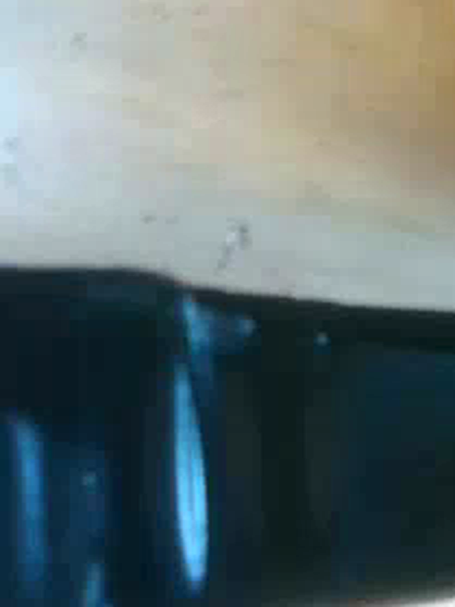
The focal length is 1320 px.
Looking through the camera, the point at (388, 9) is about 10.6 inches away.
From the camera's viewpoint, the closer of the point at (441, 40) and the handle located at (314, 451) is the handle located at (314, 451).
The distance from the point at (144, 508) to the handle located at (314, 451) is 0.6 inches.
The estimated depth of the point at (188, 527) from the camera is 3.6 inches.
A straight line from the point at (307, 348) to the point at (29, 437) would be 0.9 inches long.
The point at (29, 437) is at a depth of 3.4 inches.
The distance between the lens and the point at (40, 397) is 3.5 inches.
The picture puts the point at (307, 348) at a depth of 3.9 inches.
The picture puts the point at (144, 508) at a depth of 3.5 inches.
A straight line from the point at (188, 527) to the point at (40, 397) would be 0.5 inches long.
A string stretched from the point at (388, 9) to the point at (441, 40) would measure 0.5 inches.
